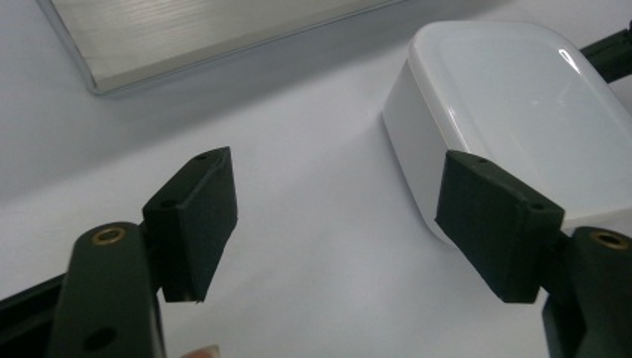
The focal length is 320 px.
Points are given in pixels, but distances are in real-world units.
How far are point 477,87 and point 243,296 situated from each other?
0.156m

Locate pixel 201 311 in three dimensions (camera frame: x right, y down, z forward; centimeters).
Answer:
(-5.3, 6.1, 15.0)

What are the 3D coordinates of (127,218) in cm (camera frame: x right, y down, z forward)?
(-9.5, 2.0, 16.3)

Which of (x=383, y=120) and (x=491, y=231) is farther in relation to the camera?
(x=383, y=120)

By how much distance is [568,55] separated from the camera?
18.9 centimetres

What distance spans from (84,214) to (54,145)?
4.6cm

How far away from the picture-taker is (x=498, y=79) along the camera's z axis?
6.65 inches

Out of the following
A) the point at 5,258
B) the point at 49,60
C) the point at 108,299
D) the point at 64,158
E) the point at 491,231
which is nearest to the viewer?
the point at 108,299

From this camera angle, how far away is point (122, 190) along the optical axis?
6.66 inches

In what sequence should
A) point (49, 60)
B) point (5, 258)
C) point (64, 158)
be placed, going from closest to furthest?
point (5, 258), point (64, 158), point (49, 60)

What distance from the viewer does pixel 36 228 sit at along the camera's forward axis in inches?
6.00

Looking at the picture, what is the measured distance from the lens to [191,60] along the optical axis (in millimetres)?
206

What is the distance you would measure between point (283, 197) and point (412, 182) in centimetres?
7.7

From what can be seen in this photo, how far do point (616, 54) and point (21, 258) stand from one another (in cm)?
33.3

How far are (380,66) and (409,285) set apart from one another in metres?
0.164

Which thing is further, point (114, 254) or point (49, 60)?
point (49, 60)

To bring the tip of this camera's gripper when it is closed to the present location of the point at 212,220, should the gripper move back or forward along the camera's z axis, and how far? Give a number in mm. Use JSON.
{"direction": "back", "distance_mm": 21}

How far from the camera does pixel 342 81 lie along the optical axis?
236 millimetres

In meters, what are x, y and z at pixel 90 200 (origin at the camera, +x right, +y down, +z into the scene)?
(-0.115, 0.011, 0.163)

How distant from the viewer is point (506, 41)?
0.186 m

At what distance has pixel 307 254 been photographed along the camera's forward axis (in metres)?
0.172

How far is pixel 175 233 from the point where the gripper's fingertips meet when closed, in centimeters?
5.3

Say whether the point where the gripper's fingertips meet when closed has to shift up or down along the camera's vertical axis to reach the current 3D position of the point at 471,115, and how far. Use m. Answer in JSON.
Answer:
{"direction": "up", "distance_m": 0.025}

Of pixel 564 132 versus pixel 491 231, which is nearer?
pixel 491 231

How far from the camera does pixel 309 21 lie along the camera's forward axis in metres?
0.242

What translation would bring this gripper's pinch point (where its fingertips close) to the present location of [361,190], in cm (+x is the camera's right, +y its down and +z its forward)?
(2.3, 1.1, 8.9)

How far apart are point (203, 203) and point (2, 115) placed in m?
0.176
